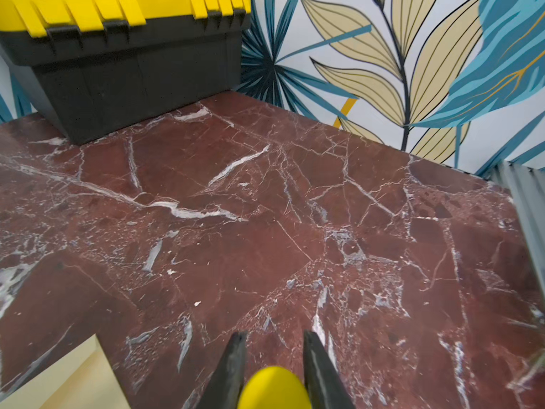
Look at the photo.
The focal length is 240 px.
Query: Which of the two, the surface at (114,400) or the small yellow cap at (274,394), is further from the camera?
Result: the surface at (114,400)
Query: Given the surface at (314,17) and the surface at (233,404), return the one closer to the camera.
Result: the surface at (233,404)
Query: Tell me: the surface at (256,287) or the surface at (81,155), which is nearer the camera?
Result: the surface at (256,287)
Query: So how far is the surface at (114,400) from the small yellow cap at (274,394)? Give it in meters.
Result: 0.148 metres
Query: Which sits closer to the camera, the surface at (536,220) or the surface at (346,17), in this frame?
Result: the surface at (536,220)
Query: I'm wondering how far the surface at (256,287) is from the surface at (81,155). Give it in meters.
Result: 0.296 metres
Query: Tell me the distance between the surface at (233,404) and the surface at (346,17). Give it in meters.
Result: 0.505 metres
